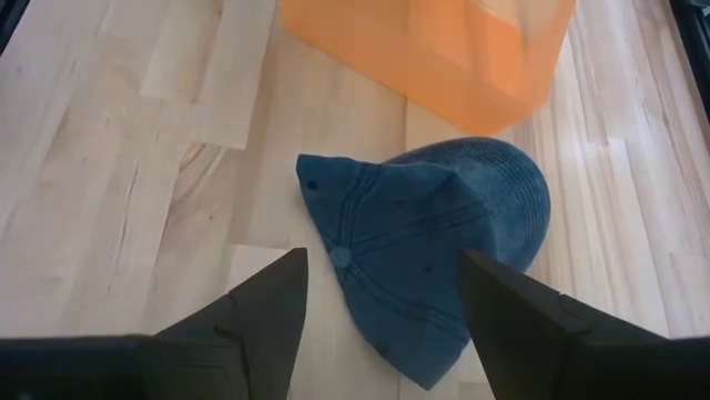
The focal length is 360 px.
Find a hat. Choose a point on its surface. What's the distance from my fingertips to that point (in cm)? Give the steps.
Where the fingertips would meet: at (390, 263), depth ~ 10.9 cm
Hat: at (455, 198), depth ~ 25.2 cm
Ahead = object depth - fingertip depth = 25.2 - 10.9 = 14.3 cm
Right of the fingertips ~ 6.0 cm
Down from the fingertips ~ -2.1 cm
Distance = sqrt(ahead**2 + right**2 + down**2) = sqrt(14.3**2 + 6.0**2 + (-2.1)**2) = 15.6 cm
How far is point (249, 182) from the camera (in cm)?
29.6
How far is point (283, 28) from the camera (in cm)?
35.8
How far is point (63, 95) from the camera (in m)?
0.29
